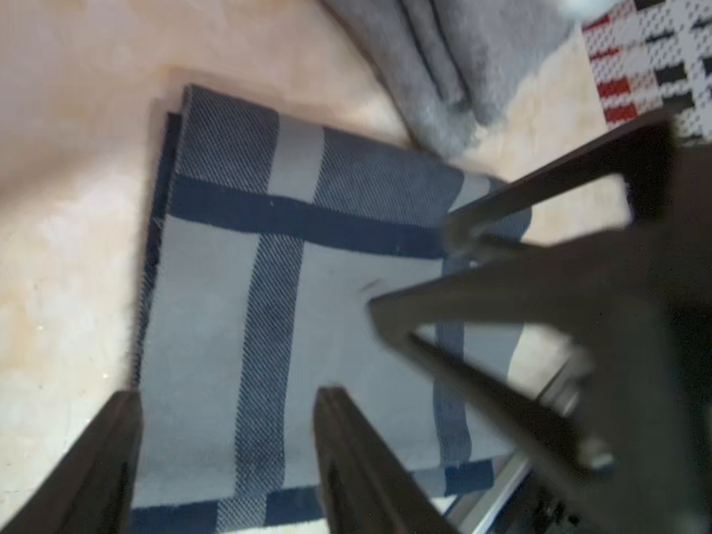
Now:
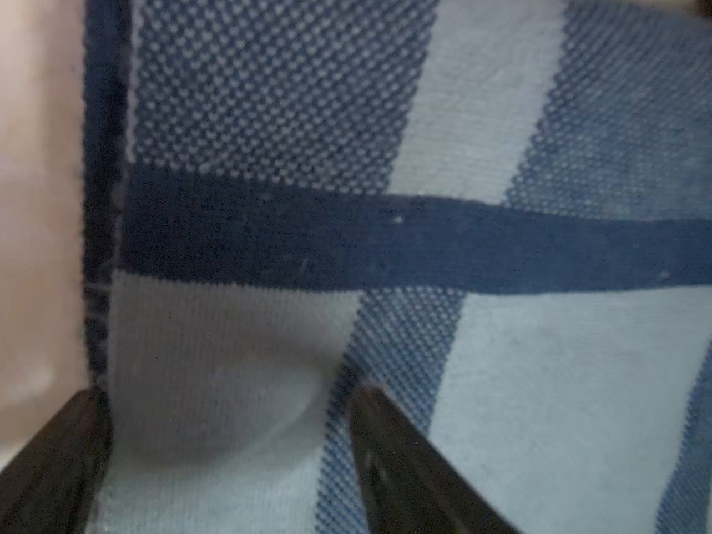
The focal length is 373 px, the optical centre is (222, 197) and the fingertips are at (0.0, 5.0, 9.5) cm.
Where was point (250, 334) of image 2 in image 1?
[216, 248]
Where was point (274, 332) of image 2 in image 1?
[225, 249]
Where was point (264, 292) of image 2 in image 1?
[221, 229]
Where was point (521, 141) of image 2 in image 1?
[315, 178]
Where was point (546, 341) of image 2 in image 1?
[341, 275]
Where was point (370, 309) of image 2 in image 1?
[264, 243]
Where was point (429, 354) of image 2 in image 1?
[291, 270]
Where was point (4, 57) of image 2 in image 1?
[131, 135]
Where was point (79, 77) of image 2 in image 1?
[161, 145]
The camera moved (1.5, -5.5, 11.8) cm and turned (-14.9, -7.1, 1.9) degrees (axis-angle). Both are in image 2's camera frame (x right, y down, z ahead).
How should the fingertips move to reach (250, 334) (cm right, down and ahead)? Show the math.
Same point in image 1: (216, 248)
Lens distortion: small
Corrected for the turn = (216, 248) rotated by (14.9, 7.1, -1.9) degrees = (263, 150)
Shift in y = 150 - 334 = -184 px
Pixels from centre = 150 - 197 = -47 px
Depth = (focal length * move down - pixels from centre * move ahead) / shift = (373 * (-5.5) - (-47) * 11.8) / (-184) = (-2051.5 - (-554.6)) / (-184) = -1496.9 / (-184) = 8.1 cm
Right of the camera: about 0.6 cm
Down from the camera: about 2.8 cm
Offset = (right, down, depth) - fingertips = (0.6, 2.8, 8.1) - (0.0, 5.0, 9.5) = (0.6, -2.2, -1.4) cm
Between the fingers? no
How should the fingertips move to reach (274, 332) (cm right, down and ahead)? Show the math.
Same point in image 1: (225, 249)
Lens distortion: small
Corrected for the turn = (225, 249) rotated by (14.9, 7.1, -1.9) degrees = (272, 150)
Shift in y = 150 - 332 = -182 px
Pixels from centre = 150 - 197 = -47 px
Depth = (focal length * move down - pixels from centre * move ahead) / shift = (373 * (-5.5) - (-47) * 11.8) / (-182) = (-2051.5 - (-554.6)) / (-182) = -1496.9 / (-182) = 8.2 cm
Right of the camera: about 1.1 cm
Down from the camera: about 2.8 cm
Offset = (right, down, depth) - fingertips = (1.1, 2.8, 8.2) - (0.0, 5.0, 9.5) = (1.1, -2.2, -1.3) cm
Between the fingers? no
